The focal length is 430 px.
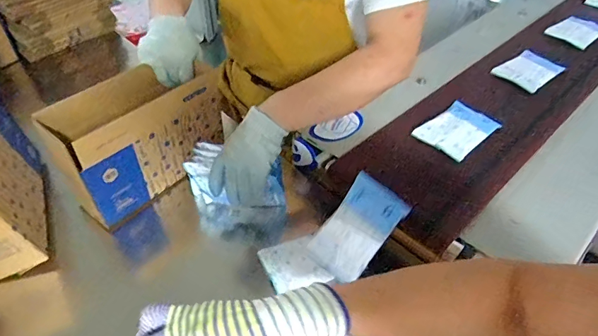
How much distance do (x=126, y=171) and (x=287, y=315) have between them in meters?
0.393

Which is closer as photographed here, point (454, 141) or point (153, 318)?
point (153, 318)

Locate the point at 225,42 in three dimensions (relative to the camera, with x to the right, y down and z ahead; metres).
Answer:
(-0.143, -0.243, 0.821)

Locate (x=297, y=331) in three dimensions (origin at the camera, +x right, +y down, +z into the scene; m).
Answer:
(-0.001, 0.123, 0.321)

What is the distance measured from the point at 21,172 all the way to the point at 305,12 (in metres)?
0.494

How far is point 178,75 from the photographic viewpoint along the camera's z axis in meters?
0.669

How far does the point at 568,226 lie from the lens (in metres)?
1.294

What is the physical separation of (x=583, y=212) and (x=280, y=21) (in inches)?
42.90

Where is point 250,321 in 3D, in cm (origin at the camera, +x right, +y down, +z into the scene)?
(-3.6, 11.4, 31.4)

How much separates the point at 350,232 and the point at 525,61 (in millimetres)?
512

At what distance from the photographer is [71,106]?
0.594m

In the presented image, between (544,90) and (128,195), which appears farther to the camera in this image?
(544,90)

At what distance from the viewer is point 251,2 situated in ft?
2.358

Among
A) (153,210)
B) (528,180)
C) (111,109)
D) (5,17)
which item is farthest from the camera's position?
(528,180)

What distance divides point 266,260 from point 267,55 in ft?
1.286

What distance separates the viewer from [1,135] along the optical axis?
24.04 inches

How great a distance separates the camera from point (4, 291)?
60.8 cm

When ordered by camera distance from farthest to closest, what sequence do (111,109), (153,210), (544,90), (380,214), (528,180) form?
(528,180) → (544,90) → (153,210) → (111,109) → (380,214)

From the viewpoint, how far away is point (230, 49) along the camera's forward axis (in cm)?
82.6

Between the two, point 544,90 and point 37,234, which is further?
point 544,90

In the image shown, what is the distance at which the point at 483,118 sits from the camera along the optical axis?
70.3 centimetres

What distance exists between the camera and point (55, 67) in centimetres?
101.8

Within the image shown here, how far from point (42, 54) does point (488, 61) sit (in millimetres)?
966
